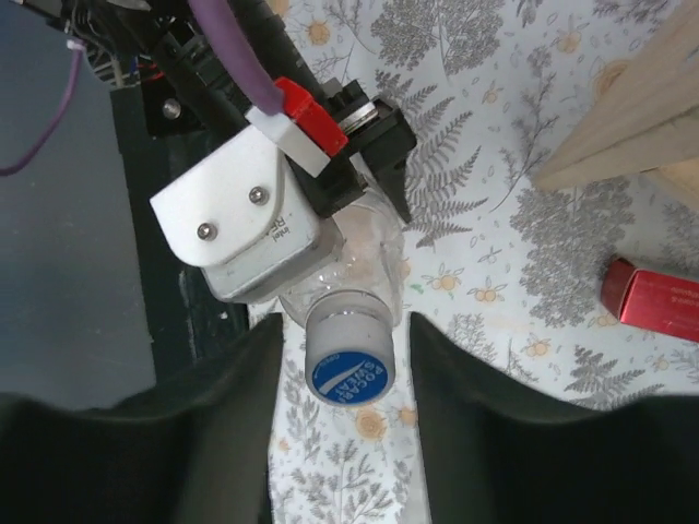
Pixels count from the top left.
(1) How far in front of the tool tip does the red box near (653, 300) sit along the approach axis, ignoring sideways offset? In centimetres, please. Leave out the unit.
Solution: 8.9
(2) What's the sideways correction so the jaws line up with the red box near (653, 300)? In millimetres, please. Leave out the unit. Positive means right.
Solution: 209
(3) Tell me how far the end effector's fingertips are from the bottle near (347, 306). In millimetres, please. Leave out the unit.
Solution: 8
